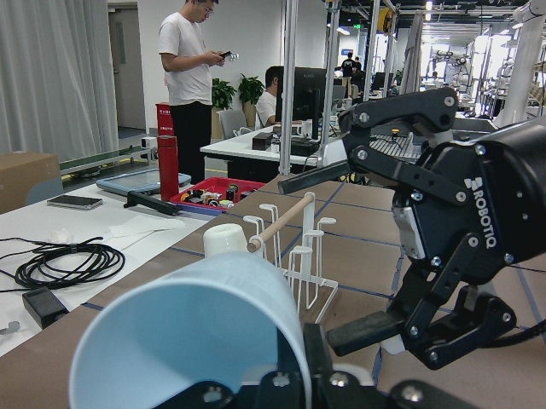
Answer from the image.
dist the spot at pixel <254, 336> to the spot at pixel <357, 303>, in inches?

21.0

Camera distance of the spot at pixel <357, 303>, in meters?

0.698

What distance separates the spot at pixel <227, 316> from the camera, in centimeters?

20.2

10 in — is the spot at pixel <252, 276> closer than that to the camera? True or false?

true

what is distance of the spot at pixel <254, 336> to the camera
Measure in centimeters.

19.9

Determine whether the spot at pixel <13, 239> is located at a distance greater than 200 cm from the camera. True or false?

false

